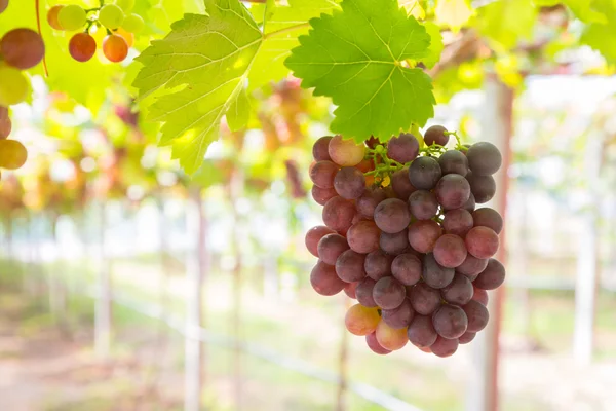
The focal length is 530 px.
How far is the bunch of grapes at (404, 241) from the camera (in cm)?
52.0
